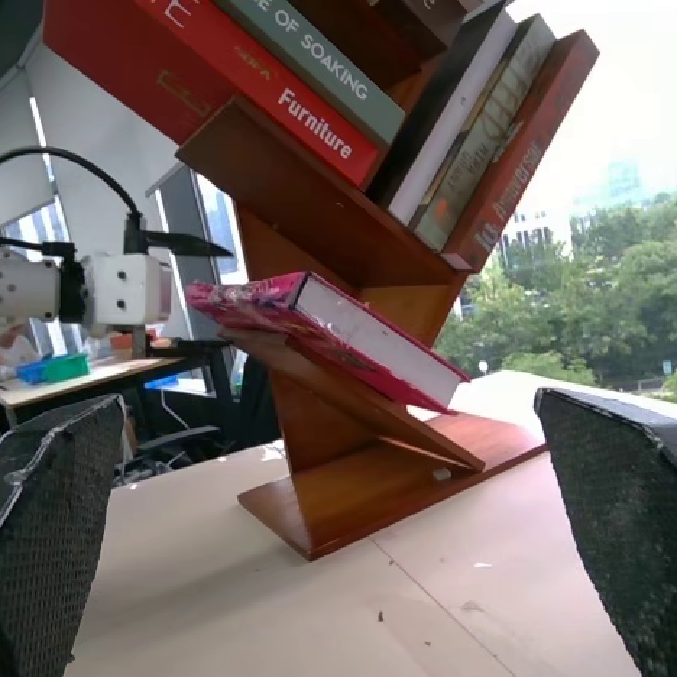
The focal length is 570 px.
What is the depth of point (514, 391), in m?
0.704
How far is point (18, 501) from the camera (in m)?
0.064
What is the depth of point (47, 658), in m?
0.068
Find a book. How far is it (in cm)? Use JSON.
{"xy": [329, 337], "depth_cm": 36.5}
